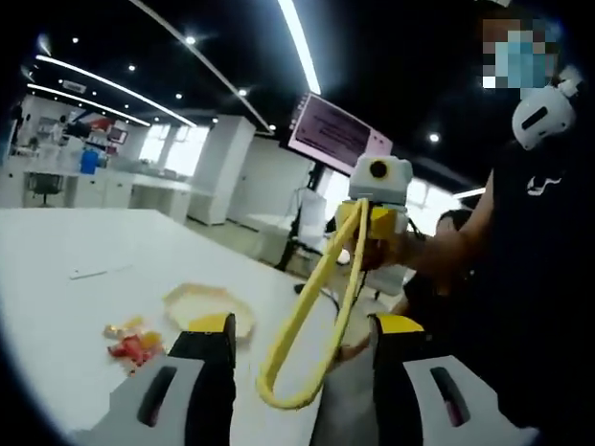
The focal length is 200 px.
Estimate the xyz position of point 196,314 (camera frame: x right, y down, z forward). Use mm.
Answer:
(-229, 205, 385)

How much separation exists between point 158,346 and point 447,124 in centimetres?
360.6

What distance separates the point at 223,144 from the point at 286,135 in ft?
12.65

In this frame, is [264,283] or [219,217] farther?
[219,217]

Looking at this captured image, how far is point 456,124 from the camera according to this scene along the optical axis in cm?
205.5

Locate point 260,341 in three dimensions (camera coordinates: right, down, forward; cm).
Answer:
(-8.3, 25.8, 38.4)

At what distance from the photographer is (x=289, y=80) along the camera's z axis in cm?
264.6

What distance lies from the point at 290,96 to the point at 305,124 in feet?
9.35

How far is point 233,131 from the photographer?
4056 millimetres

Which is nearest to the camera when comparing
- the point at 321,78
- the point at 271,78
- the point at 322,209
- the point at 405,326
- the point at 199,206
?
the point at 405,326

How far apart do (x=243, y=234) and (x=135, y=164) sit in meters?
3.00

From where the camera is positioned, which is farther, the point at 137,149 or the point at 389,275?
the point at 137,149

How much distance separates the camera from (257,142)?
5036mm

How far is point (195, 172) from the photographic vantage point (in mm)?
4233

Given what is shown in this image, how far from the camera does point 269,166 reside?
495.6 centimetres

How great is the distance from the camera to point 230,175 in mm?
4376

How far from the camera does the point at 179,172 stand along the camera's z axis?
4.62 meters

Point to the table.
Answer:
(66,243)
